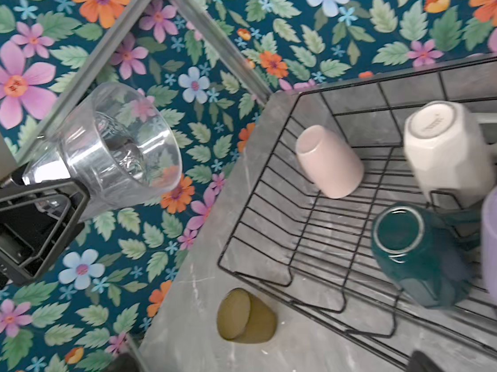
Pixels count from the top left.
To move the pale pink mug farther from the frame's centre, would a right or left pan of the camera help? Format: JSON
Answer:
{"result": "left"}
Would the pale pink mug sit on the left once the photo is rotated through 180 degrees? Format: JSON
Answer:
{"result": "yes"}
